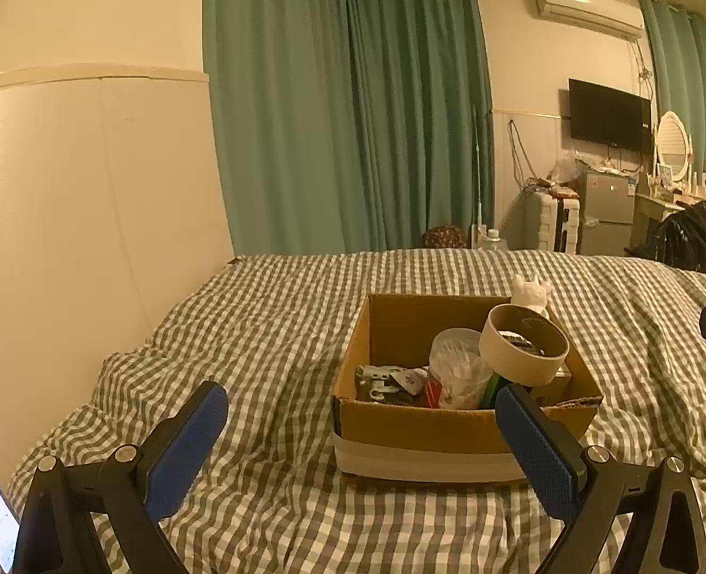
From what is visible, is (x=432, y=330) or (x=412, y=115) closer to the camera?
(x=432, y=330)

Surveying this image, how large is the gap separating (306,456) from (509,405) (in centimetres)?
26.9

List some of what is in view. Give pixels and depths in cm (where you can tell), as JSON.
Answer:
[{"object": "box", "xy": [458, 427], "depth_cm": 20.7}, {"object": "broad tape roll", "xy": [524, 350]}, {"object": "checked quilt", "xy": [278, 527], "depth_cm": 22.6}]

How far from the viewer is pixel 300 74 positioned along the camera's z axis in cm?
116.9

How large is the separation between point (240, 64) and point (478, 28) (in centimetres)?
181.2

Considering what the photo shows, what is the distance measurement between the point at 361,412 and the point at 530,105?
236.0cm

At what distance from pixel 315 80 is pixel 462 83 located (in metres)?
1.20

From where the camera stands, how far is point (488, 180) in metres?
2.07

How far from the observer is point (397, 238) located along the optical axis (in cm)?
245.3

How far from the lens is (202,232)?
0.69 meters

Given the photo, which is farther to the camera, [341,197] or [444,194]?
[444,194]

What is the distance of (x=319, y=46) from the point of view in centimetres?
134.1

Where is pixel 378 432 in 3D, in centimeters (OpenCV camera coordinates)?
(1.8, 10.6, 22.2)

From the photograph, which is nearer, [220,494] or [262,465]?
[220,494]

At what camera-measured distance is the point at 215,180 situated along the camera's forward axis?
2.377 ft

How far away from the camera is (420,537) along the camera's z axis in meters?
0.20

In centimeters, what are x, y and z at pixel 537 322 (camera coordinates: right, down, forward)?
(17.7, 3.3, 27.5)

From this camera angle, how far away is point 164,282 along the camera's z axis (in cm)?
56.2
